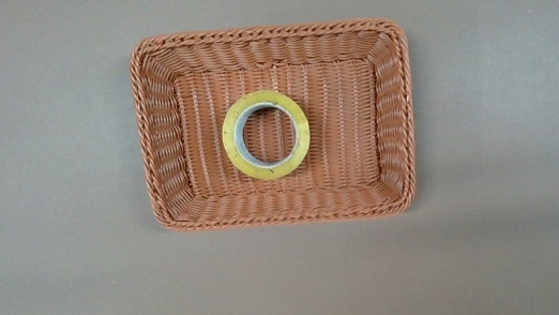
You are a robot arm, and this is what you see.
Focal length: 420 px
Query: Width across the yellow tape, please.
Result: 0.112 metres.
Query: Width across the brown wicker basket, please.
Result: 0.241 metres.
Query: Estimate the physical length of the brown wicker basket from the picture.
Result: 0.341 metres.
